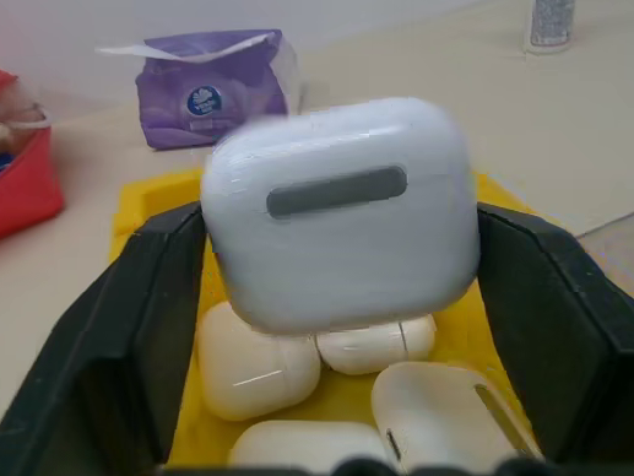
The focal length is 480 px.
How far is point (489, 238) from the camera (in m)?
0.092
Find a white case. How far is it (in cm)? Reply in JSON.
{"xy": [341, 209], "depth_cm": 8.7}
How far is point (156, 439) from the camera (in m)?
0.069
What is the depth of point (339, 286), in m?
0.091
